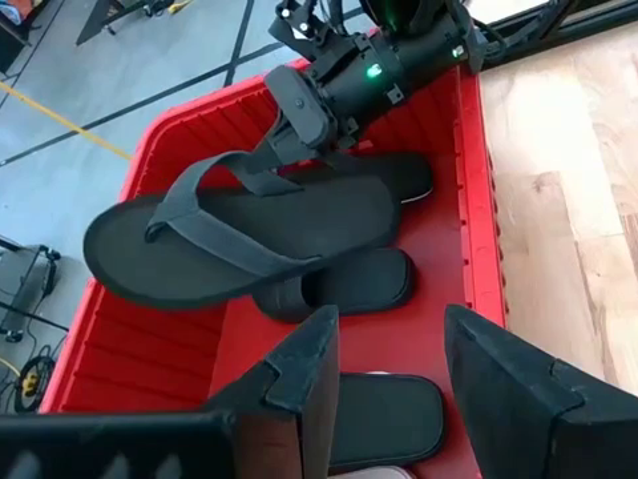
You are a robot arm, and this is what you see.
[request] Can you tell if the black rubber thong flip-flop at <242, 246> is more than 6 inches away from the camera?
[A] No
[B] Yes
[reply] [B]
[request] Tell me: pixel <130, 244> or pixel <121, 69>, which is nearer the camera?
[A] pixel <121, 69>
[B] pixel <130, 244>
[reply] [B]
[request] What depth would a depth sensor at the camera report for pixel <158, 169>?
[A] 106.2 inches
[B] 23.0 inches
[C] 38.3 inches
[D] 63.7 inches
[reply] [B]
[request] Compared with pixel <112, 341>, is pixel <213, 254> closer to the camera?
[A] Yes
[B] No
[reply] [A]
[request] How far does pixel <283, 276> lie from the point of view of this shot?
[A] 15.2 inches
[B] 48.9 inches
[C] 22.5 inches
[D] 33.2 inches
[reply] [A]
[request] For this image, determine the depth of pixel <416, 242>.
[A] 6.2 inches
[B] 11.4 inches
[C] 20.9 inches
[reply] [C]
